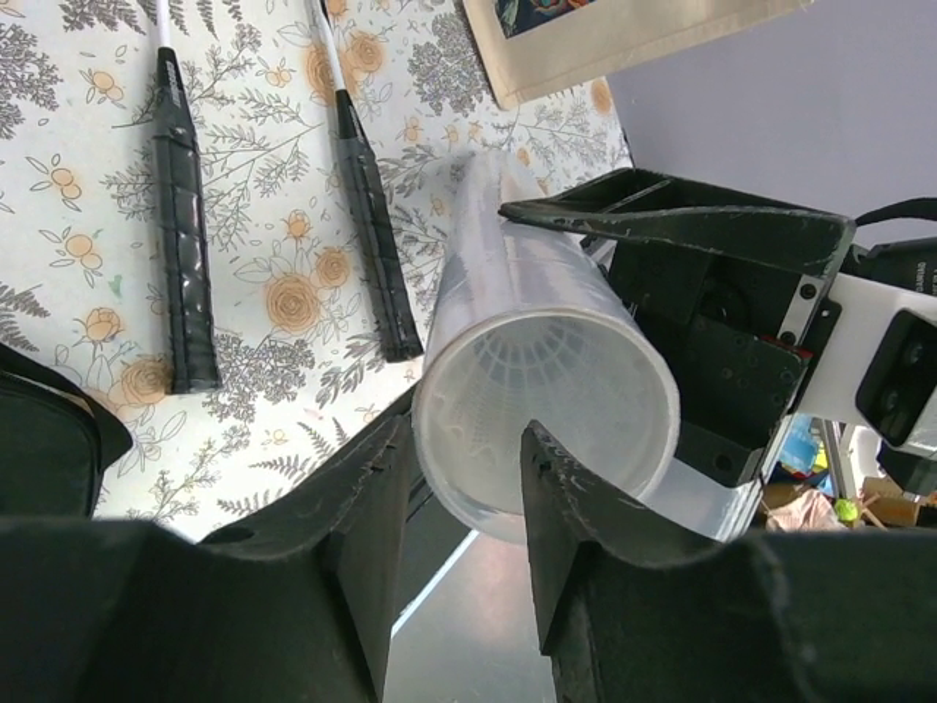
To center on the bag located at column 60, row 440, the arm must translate left.
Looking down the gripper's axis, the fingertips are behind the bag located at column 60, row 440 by 3 in.
